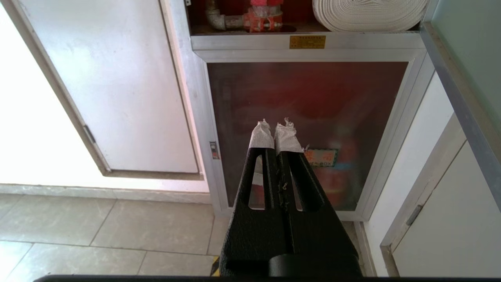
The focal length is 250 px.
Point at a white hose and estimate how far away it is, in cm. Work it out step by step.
Position in the image: (392, 16)
Edge pixels: (315, 15), (422, 15)
Size in pixels = 422 - 315 = 107 px
Actual size ~ 25.9 cm
Distance from the camera = focal length * actual size / size in pixels = 250 * 25.9 / 107 = 60.5 cm
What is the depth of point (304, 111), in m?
0.793
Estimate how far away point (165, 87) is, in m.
1.030
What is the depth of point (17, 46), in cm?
94.7
